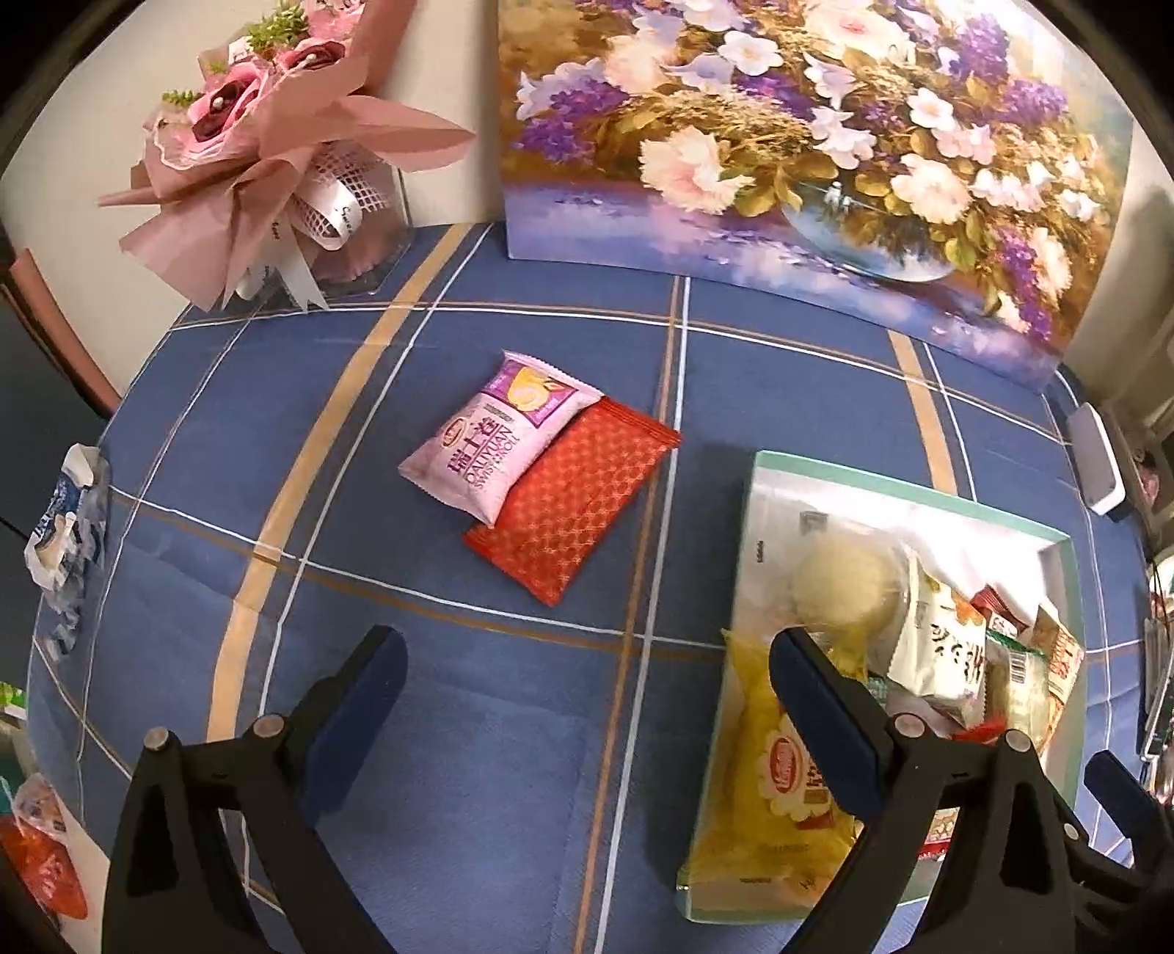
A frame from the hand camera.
Input: Tell me the width of the red packet at [577, 488] in the real world. In centimetres, please. Number only.
Output: 5.4
Input: What's the range from the camera to the red packet at [577, 488], in centimetres? Number only.
Output: 23.7
Input: Could you estimate how far the pink snack packet at [486, 445] is from the camera, in centimetres? Number only.
Output: 22.2
